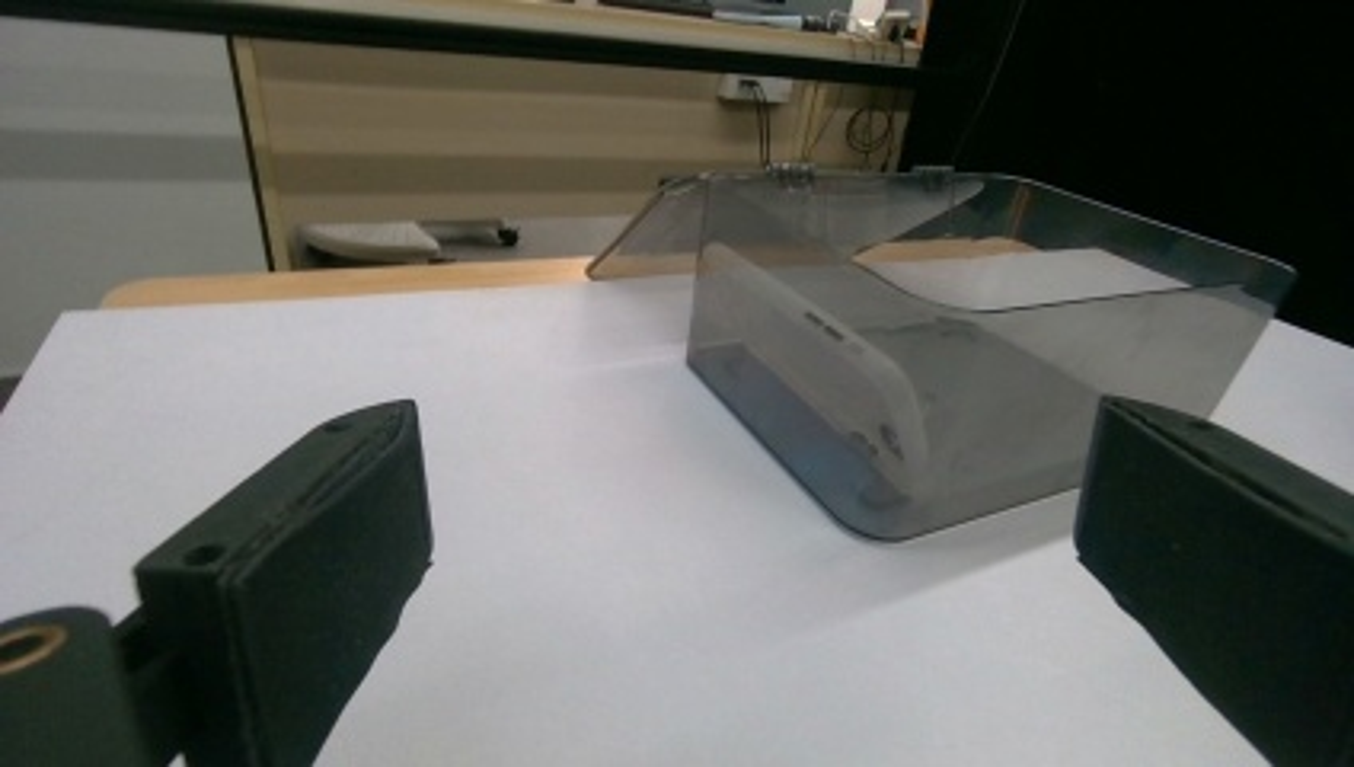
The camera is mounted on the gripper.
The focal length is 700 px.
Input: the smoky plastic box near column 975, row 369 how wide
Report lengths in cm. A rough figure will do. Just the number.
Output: 26
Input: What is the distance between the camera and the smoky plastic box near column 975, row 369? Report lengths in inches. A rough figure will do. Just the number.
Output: 9
